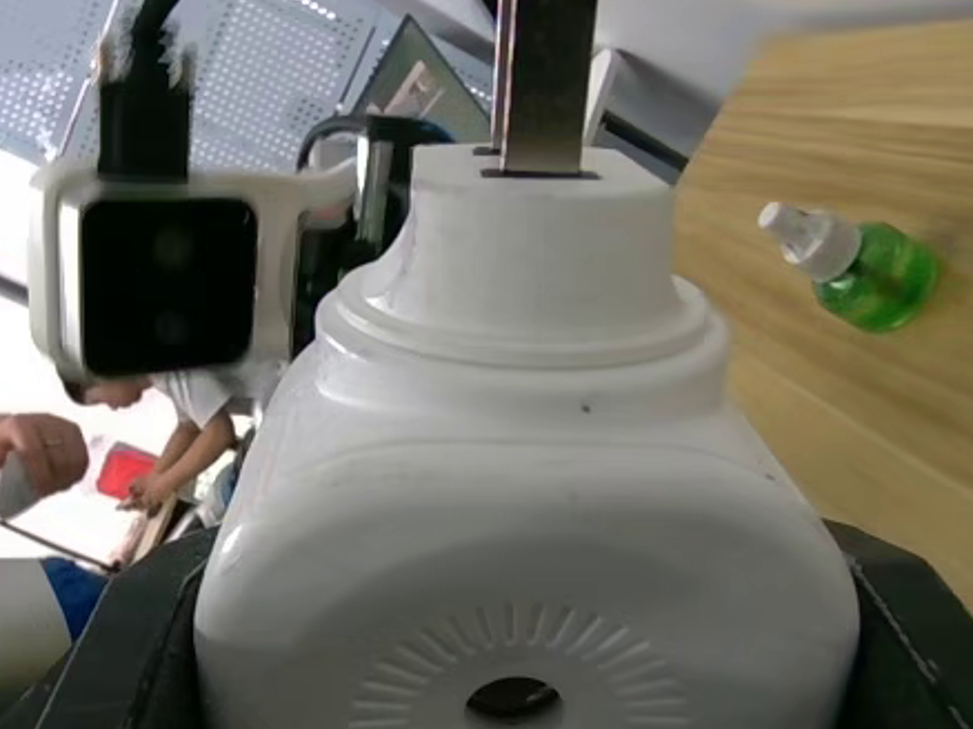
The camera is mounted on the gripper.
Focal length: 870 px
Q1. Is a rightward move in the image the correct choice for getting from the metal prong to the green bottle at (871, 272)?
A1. yes

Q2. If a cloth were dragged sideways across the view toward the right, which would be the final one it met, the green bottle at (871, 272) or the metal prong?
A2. the green bottle

